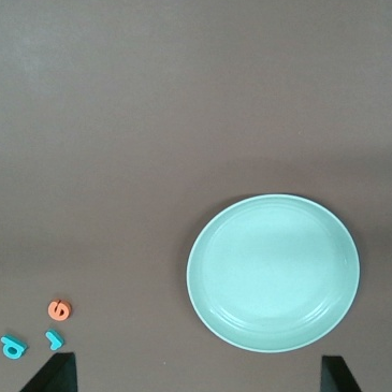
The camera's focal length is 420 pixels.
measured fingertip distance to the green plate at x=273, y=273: 34.1 cm.
